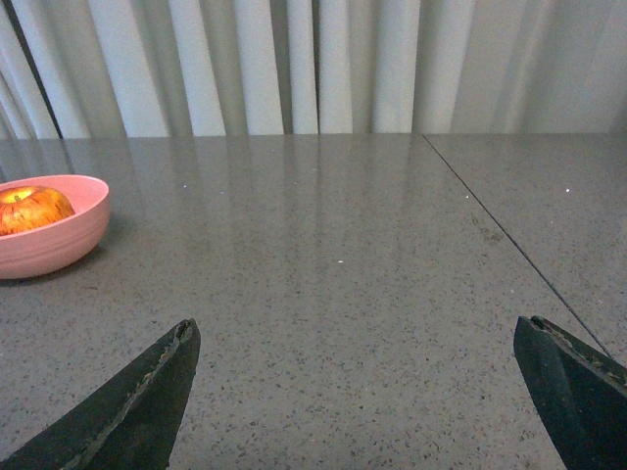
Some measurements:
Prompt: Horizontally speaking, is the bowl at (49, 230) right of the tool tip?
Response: no

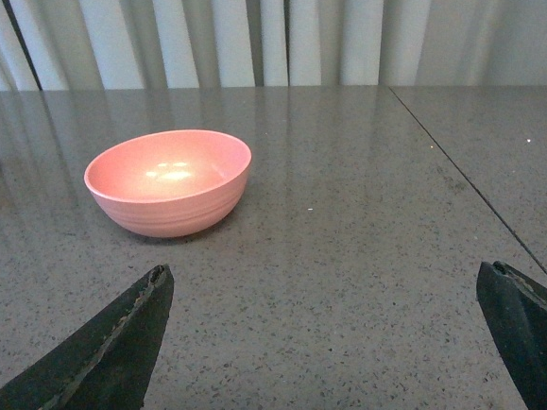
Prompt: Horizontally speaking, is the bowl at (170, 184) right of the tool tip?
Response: no

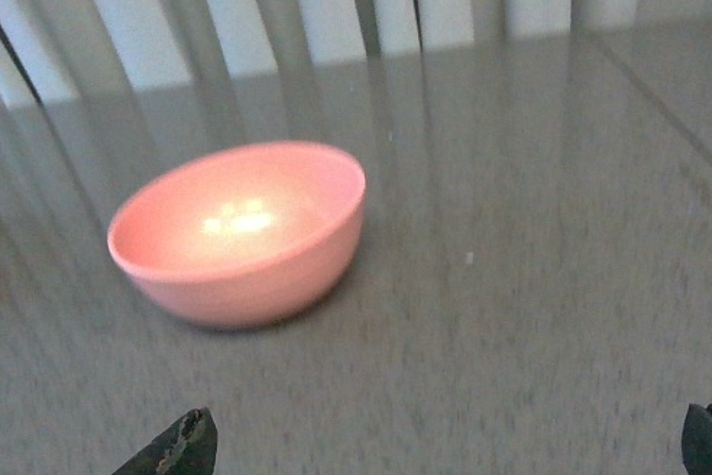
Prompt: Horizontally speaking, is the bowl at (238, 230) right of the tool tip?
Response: no

